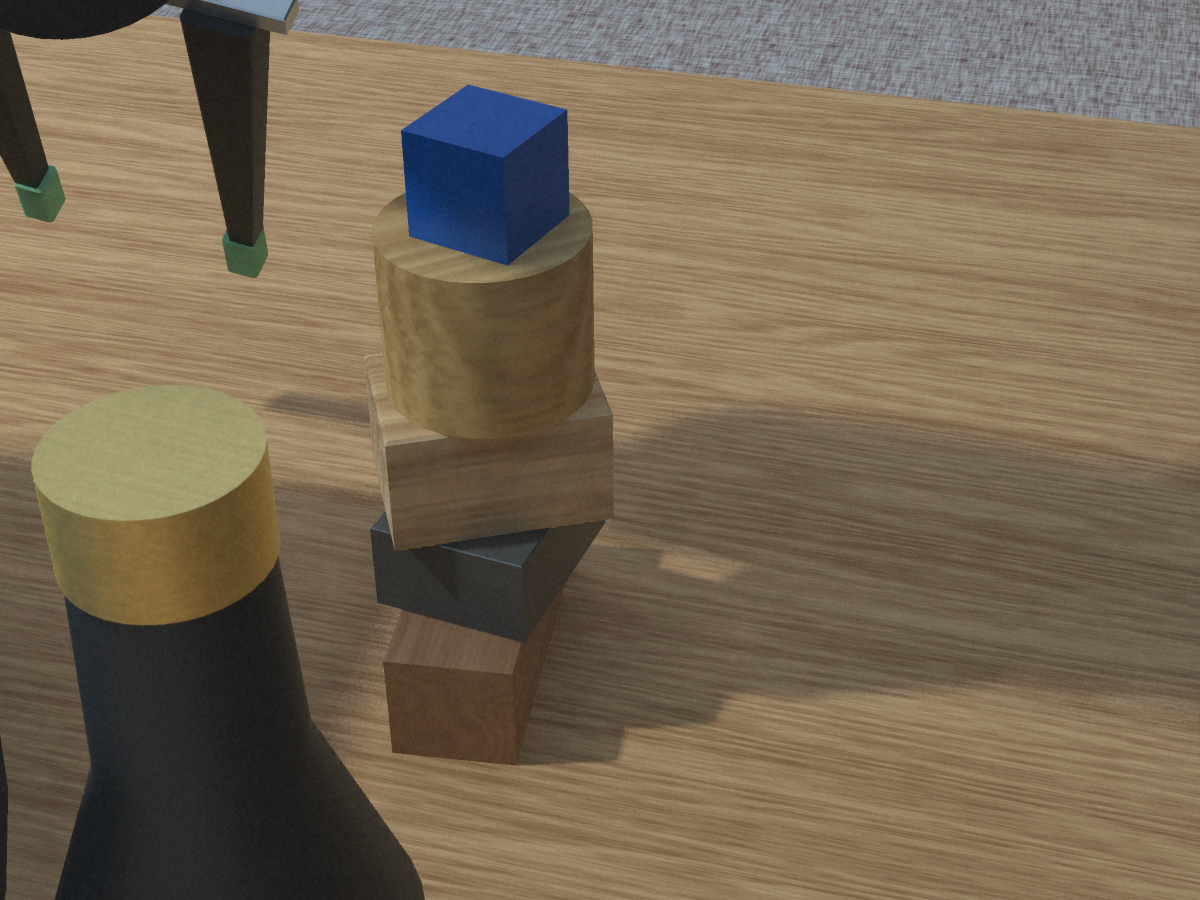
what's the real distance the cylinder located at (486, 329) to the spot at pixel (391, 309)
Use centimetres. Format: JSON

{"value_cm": 2.7}

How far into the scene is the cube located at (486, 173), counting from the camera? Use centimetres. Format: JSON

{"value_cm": 45.4}

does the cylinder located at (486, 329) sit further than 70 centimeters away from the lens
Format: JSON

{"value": false}

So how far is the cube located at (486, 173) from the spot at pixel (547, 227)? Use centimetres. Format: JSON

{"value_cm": 2.9}

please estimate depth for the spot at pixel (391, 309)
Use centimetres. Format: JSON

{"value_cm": 47.7}

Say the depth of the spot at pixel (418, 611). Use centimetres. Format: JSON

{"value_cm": 52.6}

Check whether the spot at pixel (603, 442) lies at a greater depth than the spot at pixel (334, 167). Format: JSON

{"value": false}

